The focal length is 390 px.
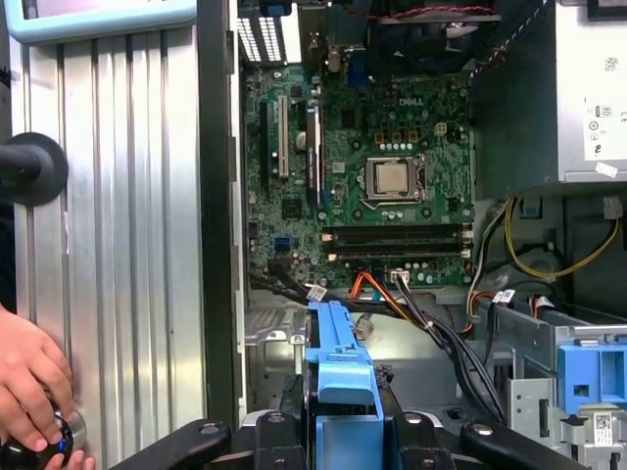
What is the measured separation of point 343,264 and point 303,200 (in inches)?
3.23

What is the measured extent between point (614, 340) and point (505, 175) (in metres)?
0.162

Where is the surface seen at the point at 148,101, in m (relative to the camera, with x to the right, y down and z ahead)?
(-0.189, -0.158, 0.439)

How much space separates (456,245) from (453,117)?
140 mm

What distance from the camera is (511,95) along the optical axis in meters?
0.347

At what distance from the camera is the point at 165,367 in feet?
1.442

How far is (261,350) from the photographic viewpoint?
1.428 ft

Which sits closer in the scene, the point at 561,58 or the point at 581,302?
the point at 561,58

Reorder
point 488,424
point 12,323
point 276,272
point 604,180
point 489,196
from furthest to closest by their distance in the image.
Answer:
point 12,323 > point 489,196 > point 276,272 > point 604,180 > point 488,424

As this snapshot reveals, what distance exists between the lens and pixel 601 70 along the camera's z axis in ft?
0.916

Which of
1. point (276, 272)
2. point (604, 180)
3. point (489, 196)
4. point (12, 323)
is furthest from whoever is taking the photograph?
point (12, 323)

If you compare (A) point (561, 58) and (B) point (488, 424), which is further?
(A) point (561, 58)

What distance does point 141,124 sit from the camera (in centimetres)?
43.9

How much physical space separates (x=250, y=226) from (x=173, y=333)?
0.505ft

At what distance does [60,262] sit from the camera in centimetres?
44.0

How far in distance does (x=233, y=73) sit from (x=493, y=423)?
0.257 meters

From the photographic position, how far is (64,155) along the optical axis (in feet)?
1.439

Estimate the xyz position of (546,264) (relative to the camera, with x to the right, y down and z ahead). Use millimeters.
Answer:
(260, 28, 429)

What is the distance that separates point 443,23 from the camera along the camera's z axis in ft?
0.924

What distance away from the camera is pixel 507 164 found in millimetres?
358

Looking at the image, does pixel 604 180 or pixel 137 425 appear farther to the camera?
pixel 137 425

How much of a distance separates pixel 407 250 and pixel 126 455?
1.303ft

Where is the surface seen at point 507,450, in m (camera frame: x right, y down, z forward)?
(0.049, 0.054, 0.097)
